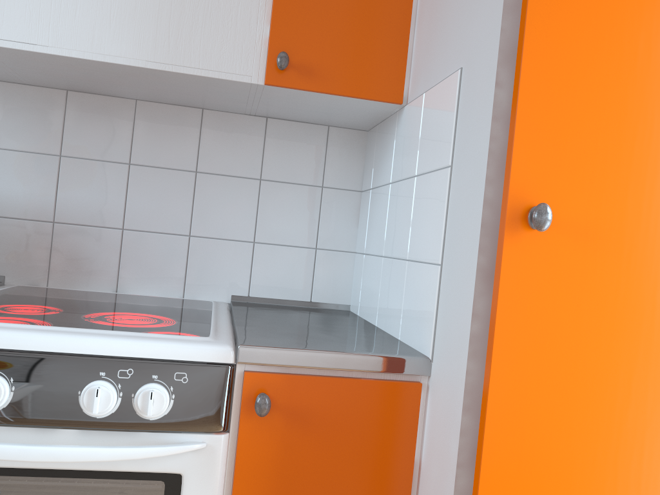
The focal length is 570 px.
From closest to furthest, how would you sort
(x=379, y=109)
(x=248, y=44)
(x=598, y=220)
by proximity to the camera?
1. (x=598, y=220)
2. (x=248, y=44)
3. (x=379, y=109)

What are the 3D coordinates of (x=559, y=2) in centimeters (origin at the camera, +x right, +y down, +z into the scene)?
(36, -35, 83)

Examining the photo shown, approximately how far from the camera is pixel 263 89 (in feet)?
4.53

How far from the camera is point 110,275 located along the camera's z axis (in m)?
1.62

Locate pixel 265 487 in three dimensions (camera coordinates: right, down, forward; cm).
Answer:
(-8, 44, 103)

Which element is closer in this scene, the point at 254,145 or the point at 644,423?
the point at 644,423

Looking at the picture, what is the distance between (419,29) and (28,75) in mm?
993

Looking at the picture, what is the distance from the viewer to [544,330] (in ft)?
2.72

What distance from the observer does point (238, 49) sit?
4.35 feet

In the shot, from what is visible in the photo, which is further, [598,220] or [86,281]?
[86,281]

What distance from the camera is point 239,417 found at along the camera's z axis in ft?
3.38

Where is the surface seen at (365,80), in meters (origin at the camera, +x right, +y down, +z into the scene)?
(0.12, -0.38, 1.36)

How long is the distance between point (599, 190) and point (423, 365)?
442 millimetres

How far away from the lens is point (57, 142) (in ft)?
5.22

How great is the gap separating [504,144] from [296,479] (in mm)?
691

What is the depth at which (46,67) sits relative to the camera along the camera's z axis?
1.38 meters

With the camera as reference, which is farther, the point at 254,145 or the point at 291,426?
the point at 254,145

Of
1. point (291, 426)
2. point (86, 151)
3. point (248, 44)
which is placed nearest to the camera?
point (291, 426)

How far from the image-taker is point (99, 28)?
4.19 ft

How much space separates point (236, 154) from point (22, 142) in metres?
0.59

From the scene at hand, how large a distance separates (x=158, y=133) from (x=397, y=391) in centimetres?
102

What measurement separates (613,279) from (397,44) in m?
0.79

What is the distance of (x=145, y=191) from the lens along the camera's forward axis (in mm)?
1633
